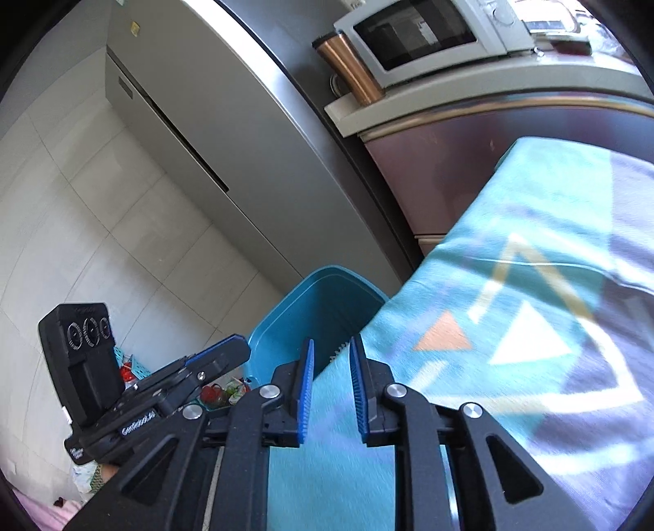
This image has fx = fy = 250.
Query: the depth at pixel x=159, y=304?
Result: 104.1 cm
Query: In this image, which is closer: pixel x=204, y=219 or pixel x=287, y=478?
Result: pixel x=287, y=478
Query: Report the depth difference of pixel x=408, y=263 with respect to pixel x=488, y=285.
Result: 61.3 cm
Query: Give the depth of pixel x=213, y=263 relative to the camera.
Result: 122.9 cm
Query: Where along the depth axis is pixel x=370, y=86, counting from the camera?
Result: 43.3 cm
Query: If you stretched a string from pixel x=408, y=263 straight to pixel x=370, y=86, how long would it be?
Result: 52.3 cm
